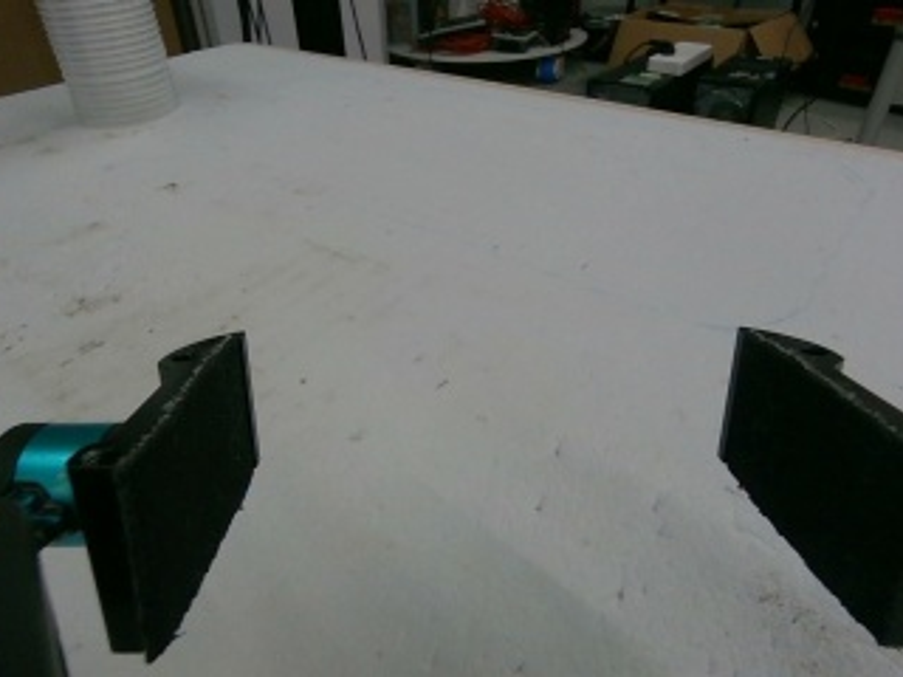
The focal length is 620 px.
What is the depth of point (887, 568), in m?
0.069
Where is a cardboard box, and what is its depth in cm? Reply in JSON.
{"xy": [740, 32], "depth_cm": 200.6}
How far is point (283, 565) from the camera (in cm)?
14.4
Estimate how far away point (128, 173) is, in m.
0.349
